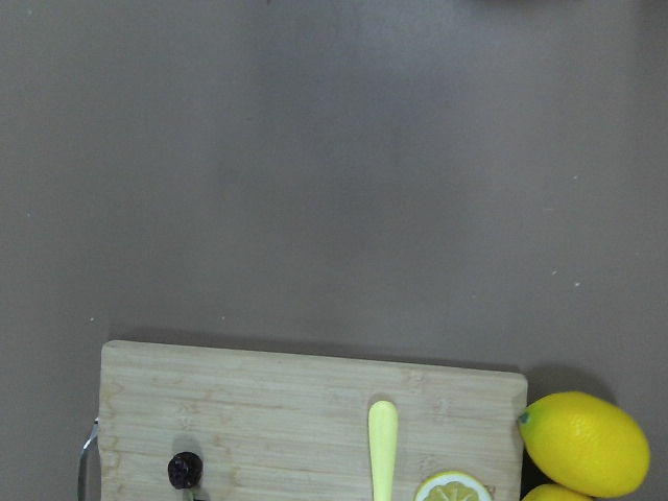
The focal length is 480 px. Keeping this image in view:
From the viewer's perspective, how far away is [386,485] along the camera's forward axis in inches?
14.31

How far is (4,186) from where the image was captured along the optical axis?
404 millimetres

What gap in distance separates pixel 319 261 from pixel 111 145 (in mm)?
197

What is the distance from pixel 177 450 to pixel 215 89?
0.291 meters

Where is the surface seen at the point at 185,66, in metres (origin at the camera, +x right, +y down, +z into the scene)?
(-0.122, -0.149, 0.393)

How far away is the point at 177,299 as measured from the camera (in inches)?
15.60

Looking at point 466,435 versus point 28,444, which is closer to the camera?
point 466,435

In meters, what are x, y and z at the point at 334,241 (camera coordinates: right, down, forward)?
(-0.001, -0.006, 0.387)

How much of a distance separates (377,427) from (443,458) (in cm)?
5.6

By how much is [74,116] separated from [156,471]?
296mm

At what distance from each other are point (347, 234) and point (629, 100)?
241 millimetres

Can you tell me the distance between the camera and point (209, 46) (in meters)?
0.391

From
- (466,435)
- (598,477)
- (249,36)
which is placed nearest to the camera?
(598,477)

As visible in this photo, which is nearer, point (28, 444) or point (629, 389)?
point (629, 389)

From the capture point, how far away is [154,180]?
39.6cm

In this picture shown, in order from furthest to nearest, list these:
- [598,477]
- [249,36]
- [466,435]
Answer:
[249,36]
[466,435]
[598,477]

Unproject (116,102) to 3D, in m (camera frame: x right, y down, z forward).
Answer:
(-0.180, -0.120, 0.397)

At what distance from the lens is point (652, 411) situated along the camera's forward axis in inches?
14.66

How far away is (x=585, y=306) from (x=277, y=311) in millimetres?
242

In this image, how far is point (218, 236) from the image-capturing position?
1.290 feet

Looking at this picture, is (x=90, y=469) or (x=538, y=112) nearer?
(x=538, y=112)

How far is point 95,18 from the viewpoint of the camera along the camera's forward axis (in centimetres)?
39.7

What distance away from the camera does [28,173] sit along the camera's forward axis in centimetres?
40.2
